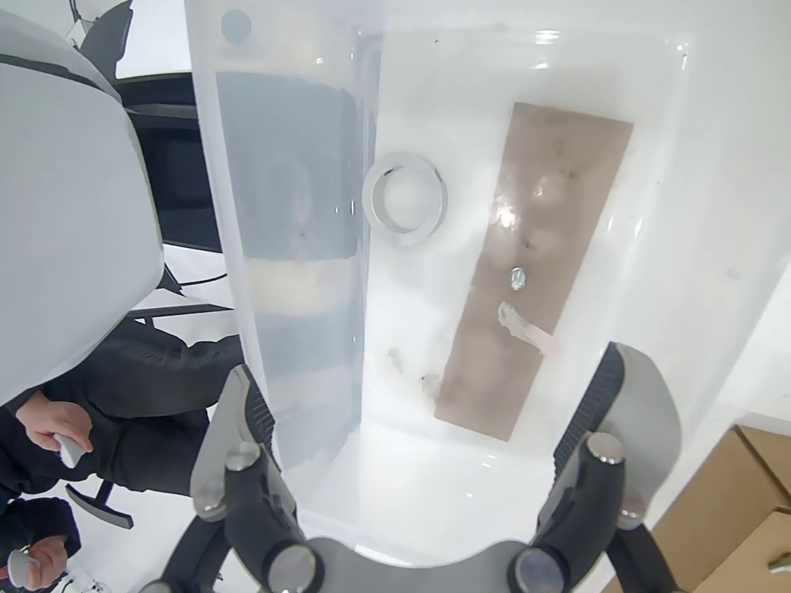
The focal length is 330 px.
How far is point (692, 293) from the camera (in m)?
0.184
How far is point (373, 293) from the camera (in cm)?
23.6
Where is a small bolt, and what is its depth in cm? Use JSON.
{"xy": [516, 276], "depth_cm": 20.5}
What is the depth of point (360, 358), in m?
0.266
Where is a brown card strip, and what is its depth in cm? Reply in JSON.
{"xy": [559, 164], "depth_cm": 17.3}
